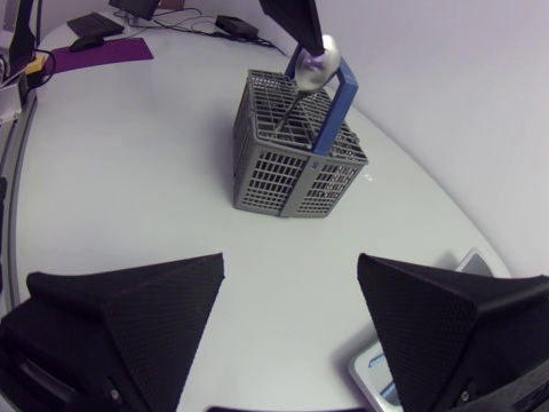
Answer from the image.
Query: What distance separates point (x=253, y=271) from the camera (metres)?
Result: 0.298 metres.
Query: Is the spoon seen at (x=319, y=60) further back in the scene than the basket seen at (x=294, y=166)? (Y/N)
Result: N.
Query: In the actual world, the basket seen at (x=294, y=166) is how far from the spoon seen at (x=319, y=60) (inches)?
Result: 4.9 inches.
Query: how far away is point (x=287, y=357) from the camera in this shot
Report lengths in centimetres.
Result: 24.0 centimetres.
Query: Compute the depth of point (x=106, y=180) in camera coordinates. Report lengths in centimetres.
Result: 30.8 centimetres.
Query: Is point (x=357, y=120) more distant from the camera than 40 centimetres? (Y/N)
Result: Y.
